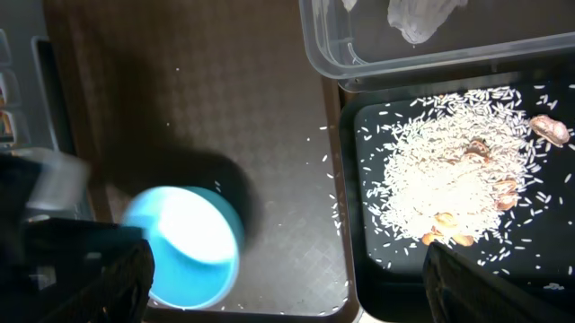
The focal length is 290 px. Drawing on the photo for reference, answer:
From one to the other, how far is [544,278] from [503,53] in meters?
0.20

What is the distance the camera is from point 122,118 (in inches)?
12.58

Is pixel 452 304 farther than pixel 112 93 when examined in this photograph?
No

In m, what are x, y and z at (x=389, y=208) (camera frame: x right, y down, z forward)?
(0.093, 0.043, 0.257)

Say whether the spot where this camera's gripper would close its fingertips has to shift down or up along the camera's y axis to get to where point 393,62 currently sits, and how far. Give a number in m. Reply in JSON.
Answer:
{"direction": "up", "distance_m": 0.085}

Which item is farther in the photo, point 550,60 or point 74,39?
point 74,39

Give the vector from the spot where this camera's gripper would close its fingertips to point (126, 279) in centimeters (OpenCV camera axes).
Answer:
(-4.6, 0.0, -1.1)

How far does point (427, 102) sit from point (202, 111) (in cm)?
20.6

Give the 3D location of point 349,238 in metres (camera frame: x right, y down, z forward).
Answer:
(0.059, 0.072, 0.269)

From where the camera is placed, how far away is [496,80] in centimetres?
21.9

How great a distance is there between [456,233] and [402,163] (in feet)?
0.24

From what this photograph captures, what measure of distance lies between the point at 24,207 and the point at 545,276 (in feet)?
1.29

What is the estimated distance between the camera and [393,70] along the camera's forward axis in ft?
0.49

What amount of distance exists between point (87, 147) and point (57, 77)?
0.08 m

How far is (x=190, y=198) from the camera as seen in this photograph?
0.29 meters

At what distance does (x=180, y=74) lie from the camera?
0.957 feet

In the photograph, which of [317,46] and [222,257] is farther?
[222,257]

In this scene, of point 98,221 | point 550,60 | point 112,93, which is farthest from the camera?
point 98,221

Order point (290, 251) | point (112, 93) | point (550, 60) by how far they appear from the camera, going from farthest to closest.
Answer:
point (112, 93)
point (290, 251)
point (550, 60)

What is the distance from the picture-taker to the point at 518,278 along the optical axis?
237 mm

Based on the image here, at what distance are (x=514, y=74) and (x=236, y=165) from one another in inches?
9.52

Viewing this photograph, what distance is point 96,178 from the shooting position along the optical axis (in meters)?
0.34

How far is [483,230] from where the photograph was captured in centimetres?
23.7

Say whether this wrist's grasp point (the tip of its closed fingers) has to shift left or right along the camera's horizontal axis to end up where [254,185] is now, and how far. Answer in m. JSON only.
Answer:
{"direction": "left", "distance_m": 0.030}

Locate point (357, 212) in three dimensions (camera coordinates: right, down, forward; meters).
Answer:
(0.066, 0.047, 0.266)

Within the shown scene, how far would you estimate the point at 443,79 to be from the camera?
227 millimetres

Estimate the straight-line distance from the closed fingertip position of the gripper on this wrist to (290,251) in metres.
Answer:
0.20
